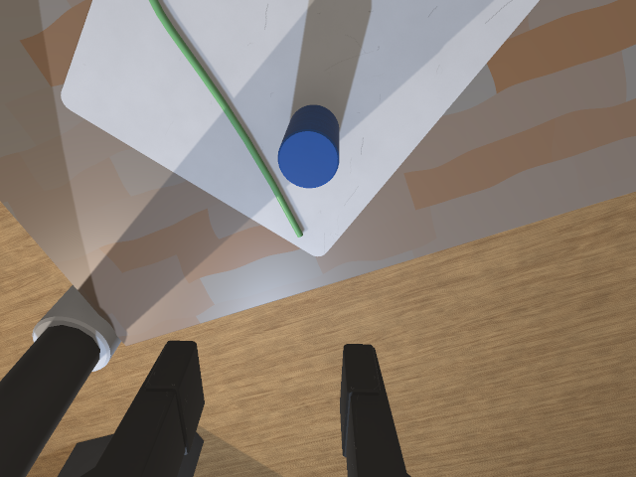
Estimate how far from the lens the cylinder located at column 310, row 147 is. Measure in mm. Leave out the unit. 290
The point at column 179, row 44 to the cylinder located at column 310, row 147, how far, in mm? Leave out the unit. 140
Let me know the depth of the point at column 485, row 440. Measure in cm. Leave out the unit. 183.2
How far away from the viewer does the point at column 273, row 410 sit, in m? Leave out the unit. 1.792
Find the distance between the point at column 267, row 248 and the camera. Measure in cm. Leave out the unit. 42.6
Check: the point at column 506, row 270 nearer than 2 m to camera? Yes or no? Yes.
